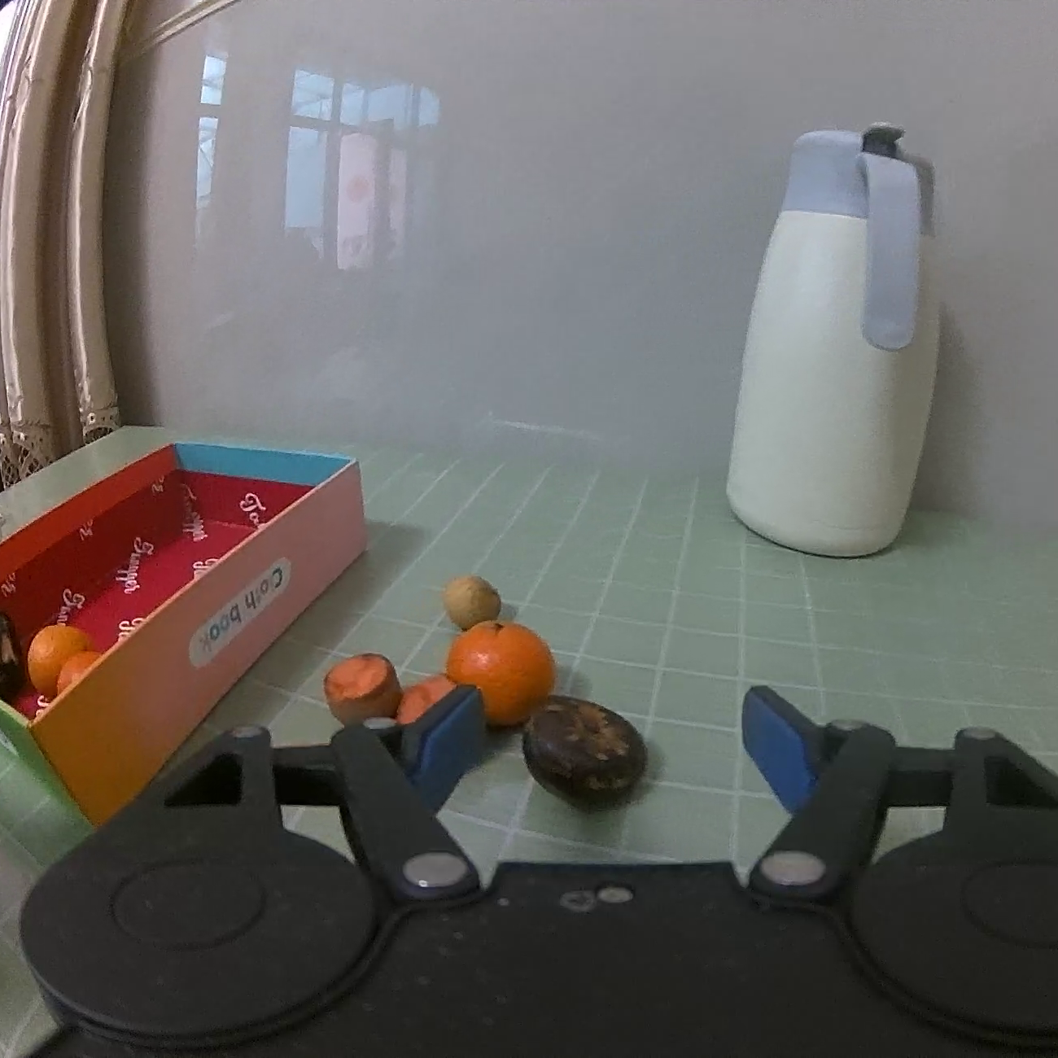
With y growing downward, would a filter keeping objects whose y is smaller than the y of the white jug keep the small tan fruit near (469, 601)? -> no
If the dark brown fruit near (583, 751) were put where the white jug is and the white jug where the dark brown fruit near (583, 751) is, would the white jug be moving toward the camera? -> yes
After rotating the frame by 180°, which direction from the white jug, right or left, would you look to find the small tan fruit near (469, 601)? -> right
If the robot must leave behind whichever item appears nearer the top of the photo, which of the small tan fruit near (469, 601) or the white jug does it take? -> the small tan fruit
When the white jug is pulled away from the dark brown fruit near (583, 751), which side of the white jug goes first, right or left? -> right
